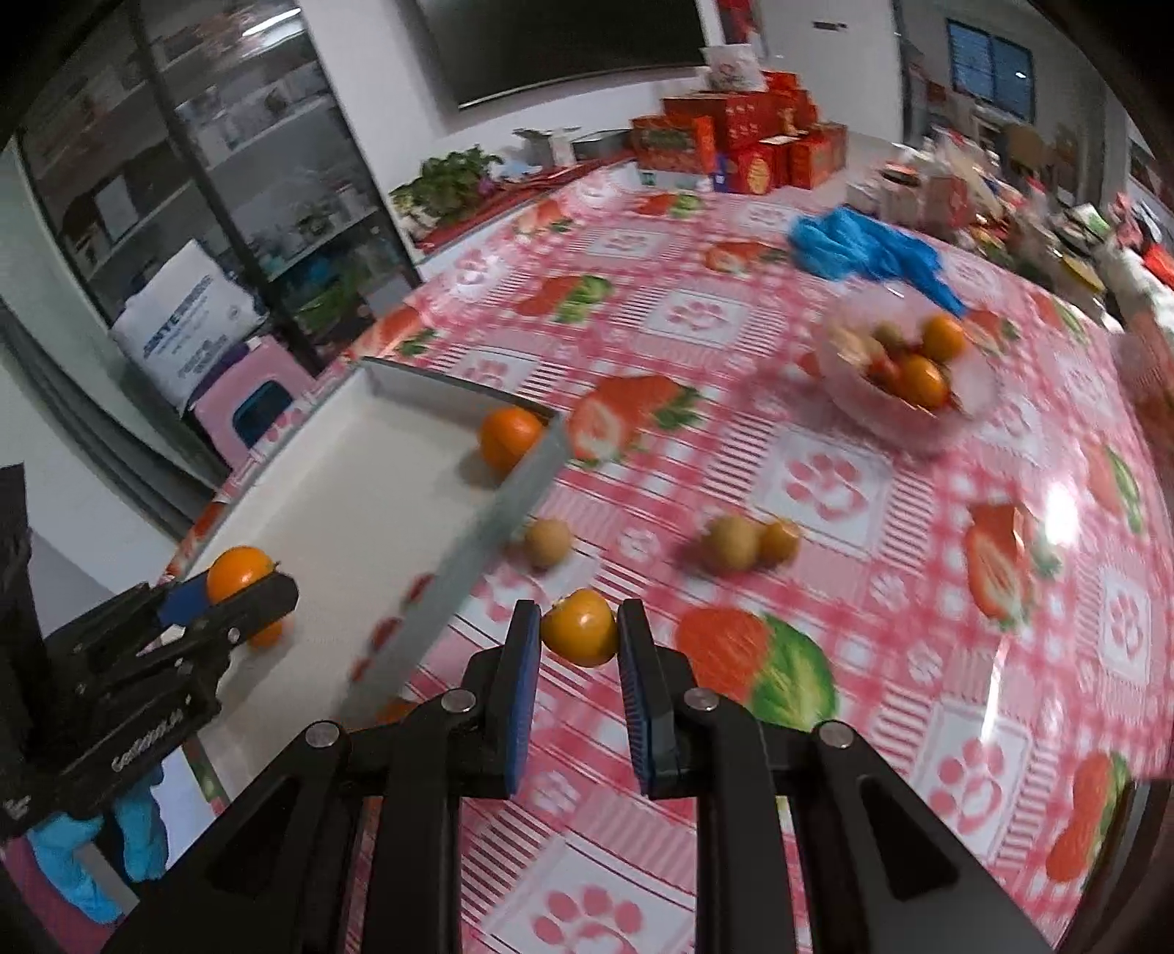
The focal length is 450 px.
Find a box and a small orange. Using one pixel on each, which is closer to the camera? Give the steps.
Box: at (674, 144), depth ≈ 145.7 cm
Small orange: at (511, 432), depth ≈ 24.2 cm
Comparison: 24.2 < 145.7
Answer: small orange
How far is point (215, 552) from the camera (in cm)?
27.0
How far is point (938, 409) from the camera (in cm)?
20.0
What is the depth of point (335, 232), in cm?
111.4
